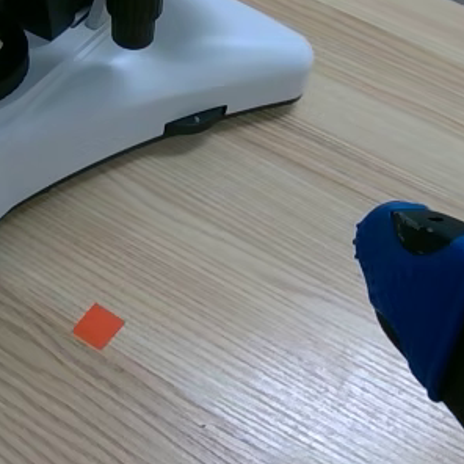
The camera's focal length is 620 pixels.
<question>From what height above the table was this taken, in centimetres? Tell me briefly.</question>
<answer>It's 28.9 centimetres up.</answer>
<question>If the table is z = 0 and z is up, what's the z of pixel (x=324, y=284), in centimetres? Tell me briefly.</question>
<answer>It's 0.0 centimetres up.</answer>
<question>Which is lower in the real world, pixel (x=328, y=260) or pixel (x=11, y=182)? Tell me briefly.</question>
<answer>Pixel (x=328, y=260) is lower.</answer>
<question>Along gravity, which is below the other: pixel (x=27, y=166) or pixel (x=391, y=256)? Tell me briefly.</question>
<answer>It's pixel (x=27, y=166).</answer>
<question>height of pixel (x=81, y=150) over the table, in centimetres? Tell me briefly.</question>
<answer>It's 3.2 centimetres up.</answer>
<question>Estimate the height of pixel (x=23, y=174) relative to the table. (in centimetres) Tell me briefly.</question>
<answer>Its height is 3.8 centimetres.</answer>
